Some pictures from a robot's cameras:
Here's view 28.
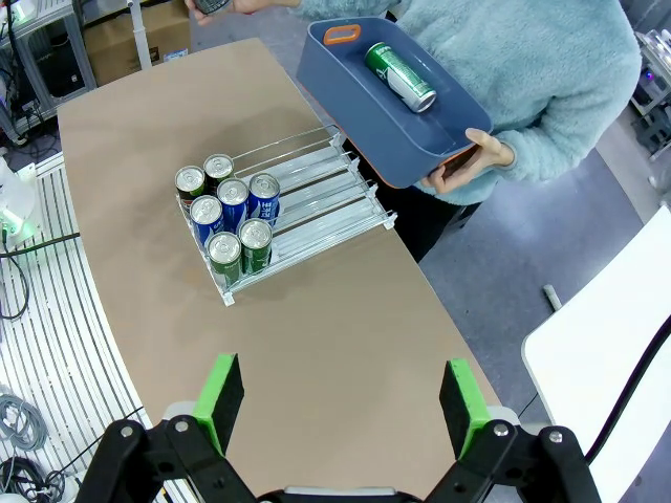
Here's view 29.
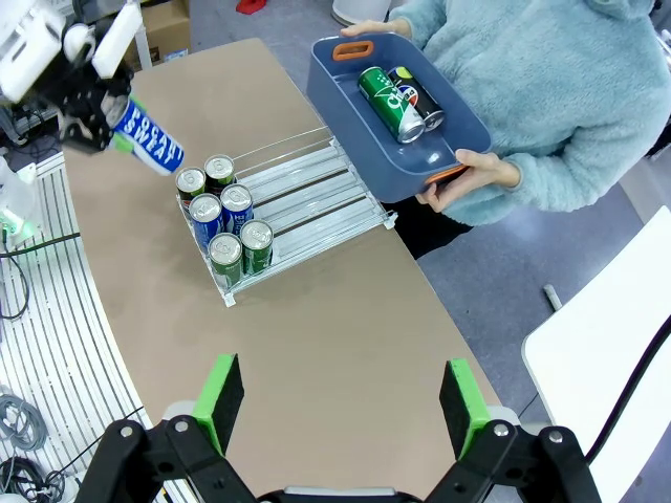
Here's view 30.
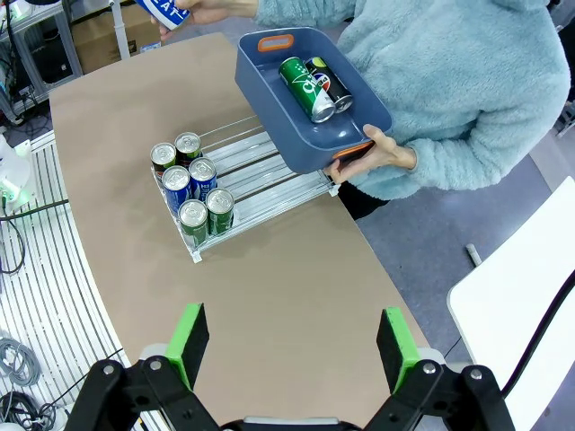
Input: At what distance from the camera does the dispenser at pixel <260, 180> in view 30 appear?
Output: Estimated at 75.4 centimetres.
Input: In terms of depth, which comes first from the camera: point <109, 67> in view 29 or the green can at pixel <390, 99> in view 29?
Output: Should be point <109, 67> in view 29.
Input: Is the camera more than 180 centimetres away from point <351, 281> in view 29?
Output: nope
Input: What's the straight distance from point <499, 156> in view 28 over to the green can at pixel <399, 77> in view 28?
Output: 20.7 centimetres or so.
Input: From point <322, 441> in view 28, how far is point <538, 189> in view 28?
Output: Roughly 220.1 centimetres in a straight line.
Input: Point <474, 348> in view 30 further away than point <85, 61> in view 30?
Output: nope
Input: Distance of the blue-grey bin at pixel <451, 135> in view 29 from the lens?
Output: Depth: 57.7 centimetres.
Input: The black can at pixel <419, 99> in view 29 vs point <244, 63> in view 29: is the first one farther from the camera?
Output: nope
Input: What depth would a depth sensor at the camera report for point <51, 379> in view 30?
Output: Estimated at 59.5 centimetres.
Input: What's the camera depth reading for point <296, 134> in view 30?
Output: Maybe 46.7 centimetres.
